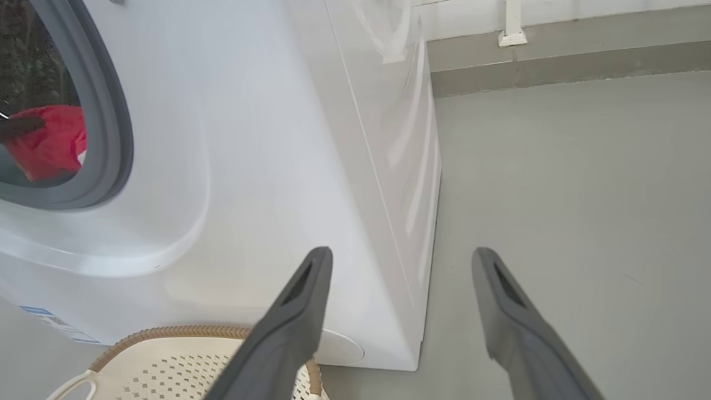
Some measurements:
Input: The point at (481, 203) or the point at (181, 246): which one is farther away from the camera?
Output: The point at (481, 203)
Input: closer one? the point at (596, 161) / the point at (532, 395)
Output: The point at (532, 395)
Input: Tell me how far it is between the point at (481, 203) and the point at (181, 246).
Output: 506 millimetres
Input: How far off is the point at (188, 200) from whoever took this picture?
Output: 305 millimetres
